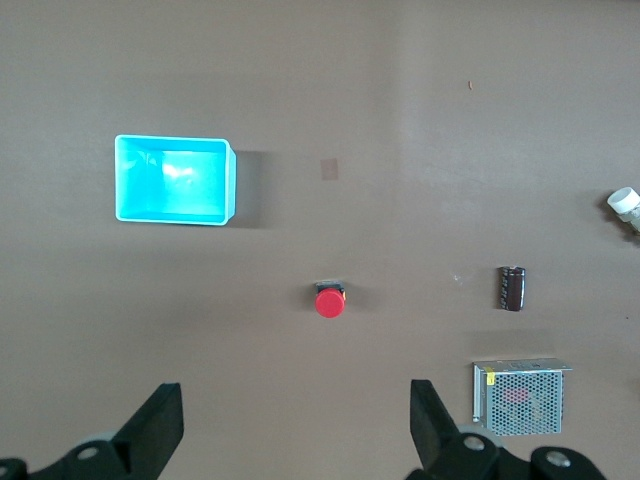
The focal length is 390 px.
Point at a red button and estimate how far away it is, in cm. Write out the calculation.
Location: (330, 300)
Edges: (315, 303), (344, 303)
Size in pixels = 344 - 315 = 29 px
Actual size: about 3.8 cm
Distance from the camera = focal length * actual size / size in pixels = 390 * 3.8 / 29 = 51.1 cm
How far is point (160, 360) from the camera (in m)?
0.594
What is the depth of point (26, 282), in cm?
58.1
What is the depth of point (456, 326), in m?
0.585
